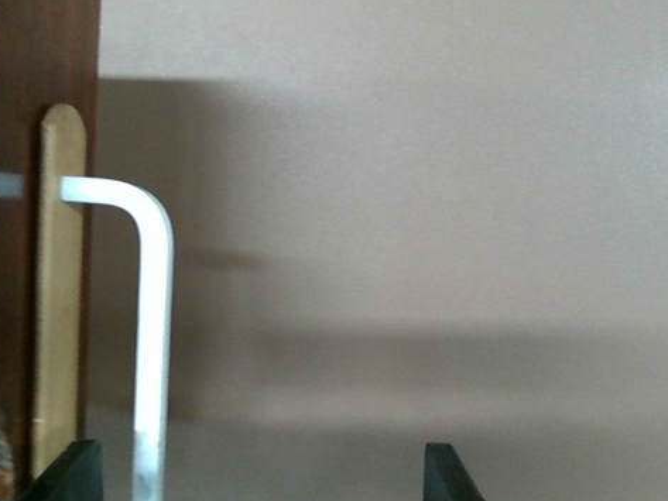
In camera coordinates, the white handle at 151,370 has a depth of 0.150 m.
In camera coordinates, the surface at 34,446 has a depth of 0.140 m.
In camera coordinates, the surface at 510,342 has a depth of 0.303 m.
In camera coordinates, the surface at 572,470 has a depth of 0.308 m.
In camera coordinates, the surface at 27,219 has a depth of 0.134 m.
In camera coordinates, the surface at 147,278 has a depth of 0.147 m.
